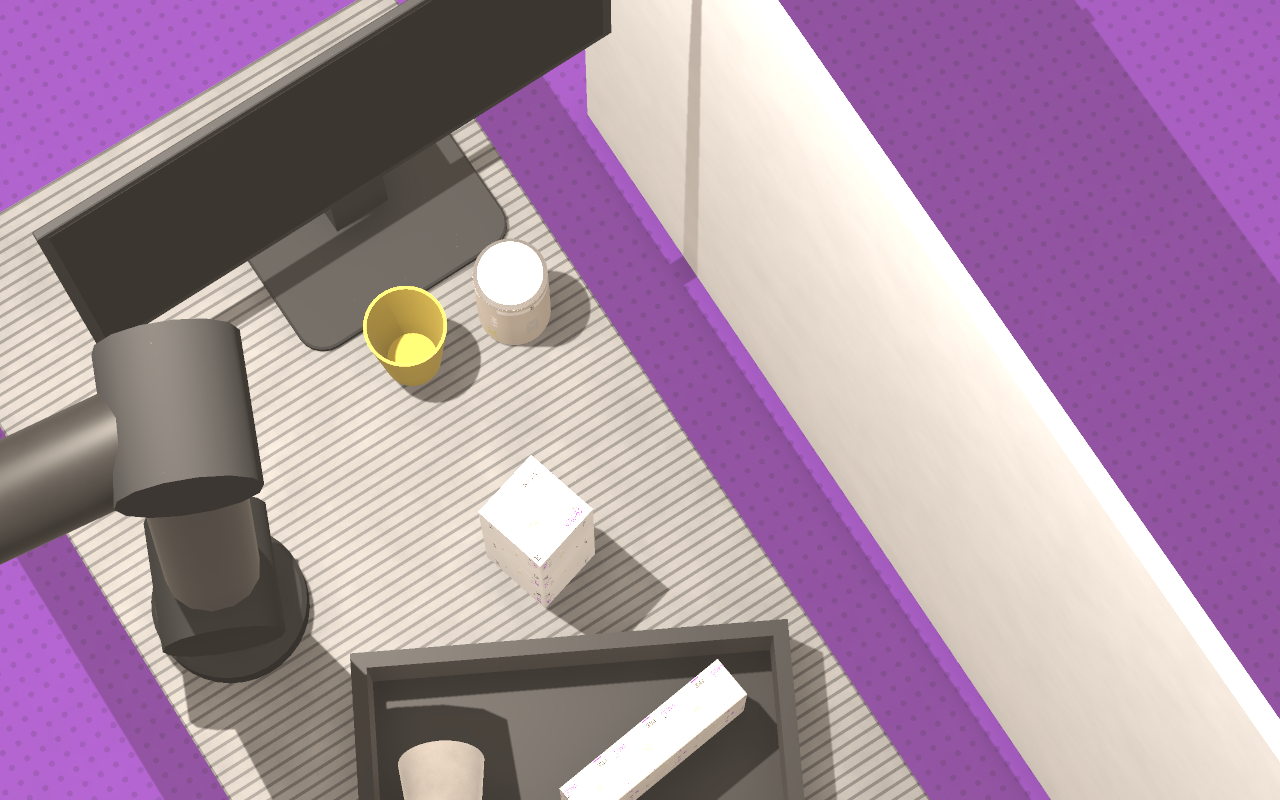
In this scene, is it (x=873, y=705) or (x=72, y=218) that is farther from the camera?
(x=873, y=705)

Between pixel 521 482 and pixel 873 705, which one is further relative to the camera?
pixel 873 705

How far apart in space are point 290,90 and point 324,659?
1.874 ft

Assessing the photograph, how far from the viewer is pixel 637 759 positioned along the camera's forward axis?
2.822 metres

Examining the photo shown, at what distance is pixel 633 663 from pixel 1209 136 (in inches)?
48.97

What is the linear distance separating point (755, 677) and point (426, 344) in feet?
1.394

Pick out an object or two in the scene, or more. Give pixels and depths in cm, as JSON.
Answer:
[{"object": "box", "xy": [538, 531], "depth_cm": 277.9}, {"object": "cup", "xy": [406, 333], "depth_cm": 300.9}]

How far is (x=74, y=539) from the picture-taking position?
116.77 inches

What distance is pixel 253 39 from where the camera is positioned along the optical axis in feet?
12.679

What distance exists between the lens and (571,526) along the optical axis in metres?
2.780

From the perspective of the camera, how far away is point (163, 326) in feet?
7.468

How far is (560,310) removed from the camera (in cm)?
302.1

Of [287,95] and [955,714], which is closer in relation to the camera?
[287,95]

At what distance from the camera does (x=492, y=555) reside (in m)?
2.930

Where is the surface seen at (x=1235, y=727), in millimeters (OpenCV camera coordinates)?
(495, 272, 2754)

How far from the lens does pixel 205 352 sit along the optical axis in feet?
7.483

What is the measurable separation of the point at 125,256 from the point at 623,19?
0.806m

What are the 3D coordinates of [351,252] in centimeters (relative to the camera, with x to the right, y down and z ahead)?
(-26.3, -13.4, 302.3)
